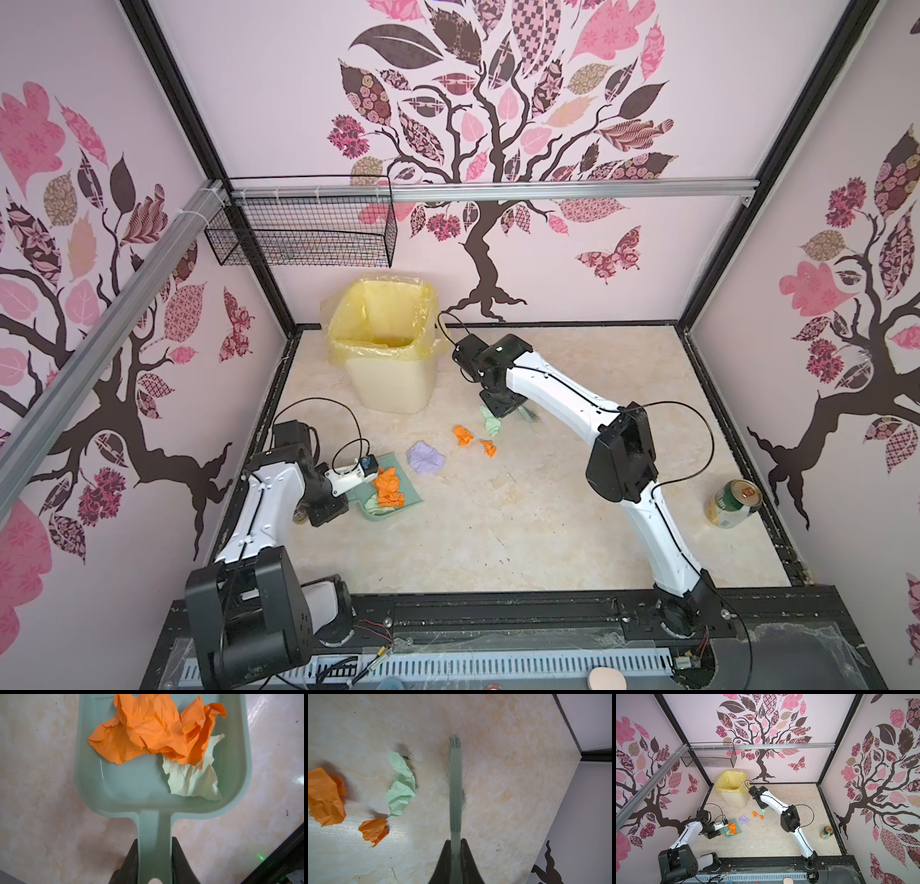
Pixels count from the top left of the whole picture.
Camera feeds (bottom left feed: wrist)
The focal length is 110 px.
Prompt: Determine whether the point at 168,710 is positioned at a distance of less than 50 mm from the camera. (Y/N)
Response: N

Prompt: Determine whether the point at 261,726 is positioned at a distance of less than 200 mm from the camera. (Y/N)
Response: Y

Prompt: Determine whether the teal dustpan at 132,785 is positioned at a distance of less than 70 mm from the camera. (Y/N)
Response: N

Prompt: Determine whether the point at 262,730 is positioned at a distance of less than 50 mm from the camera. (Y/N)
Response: N

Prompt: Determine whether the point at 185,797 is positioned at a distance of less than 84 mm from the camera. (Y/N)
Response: N

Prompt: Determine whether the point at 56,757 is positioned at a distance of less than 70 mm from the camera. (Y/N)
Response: N

